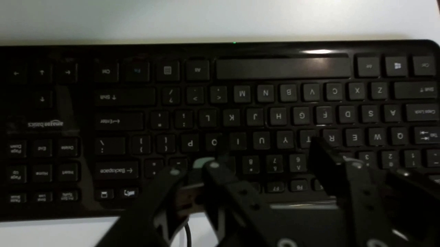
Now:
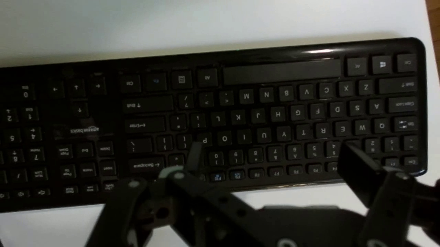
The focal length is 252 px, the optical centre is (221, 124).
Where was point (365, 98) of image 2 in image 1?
[380, 103]
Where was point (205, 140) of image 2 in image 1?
[190, 143]
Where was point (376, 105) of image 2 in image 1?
[392, 112]
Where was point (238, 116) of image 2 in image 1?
[231, 116]
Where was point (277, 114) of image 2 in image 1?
[278, 116]
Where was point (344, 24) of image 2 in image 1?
[352, 23]
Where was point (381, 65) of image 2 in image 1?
[396, 66]
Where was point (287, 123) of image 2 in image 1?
[289, 128]
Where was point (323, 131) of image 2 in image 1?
[331, 139]
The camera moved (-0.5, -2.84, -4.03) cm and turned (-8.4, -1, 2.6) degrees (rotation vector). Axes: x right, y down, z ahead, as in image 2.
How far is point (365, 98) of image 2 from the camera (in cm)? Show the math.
Match in image 1: (380, 103)
Lens distortion: small
Without the rotation = (380, 103) rotated by (8.4, 1, -2.6) degrees = (388, 57)
Parallax in y = 57 - 98 = -41 px
Pixels from centre = 57 - 124 = -67 px
Depth = (focal length * move down - pixels from centre * move ahead) / parallax = (252 * (-2.84) - (-67) * (-4.03)) / (-41) = (-715.68 - 270.01) / (-41) = -985.69 / (-41) = 24.0 cm
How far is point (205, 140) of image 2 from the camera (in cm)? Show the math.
Match in image 1: (190, 143)
Lens distortion: small
Without the rotation = (190, 143) rotated by (8.4, 1, -2.6) degrees = (195, 107)
Parallax in y = 107 - 140 = -33 px
Pixels from centre = 107 - 124 = -17 px
Depth = (focal length * move down - pixels from centre * move ahead) / parallax = (252 * (-2.84) - (-17) * (-4.03)) / (-33) = (-715.68 - 68.51) / (-33) = -784.19 / (-33) = 23.8 cm
